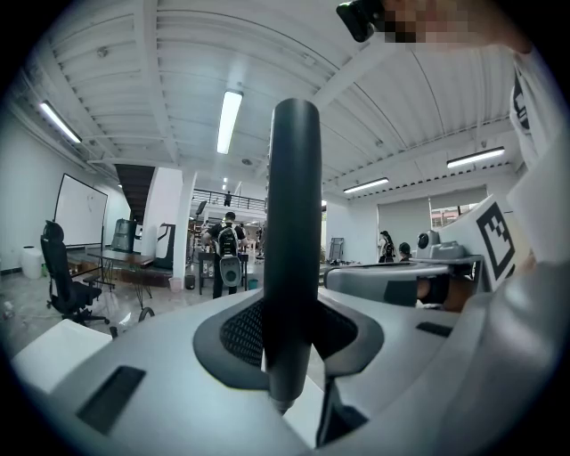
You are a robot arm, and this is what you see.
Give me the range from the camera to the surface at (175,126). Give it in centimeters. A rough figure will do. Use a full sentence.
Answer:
The camera is separated from the surface at (175,126) by 155 cm.
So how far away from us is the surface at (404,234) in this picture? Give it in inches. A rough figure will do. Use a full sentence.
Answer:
The camera is separated from the surface at (404,234) by 143 in.
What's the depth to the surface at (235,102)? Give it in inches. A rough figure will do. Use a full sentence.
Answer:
From where the picture was taken, the surface at (235,102) is about 42 in away.
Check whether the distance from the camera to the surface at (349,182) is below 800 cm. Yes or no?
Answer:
yes
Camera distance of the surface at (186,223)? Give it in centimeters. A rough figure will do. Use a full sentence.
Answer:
The z-distance from the camera to the surface at (186,223) is 249 cm.
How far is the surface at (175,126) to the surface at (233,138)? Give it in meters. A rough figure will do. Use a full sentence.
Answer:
The vector from the surface at (175,126) to the surface at (233,138) has a length of 1.06 m.
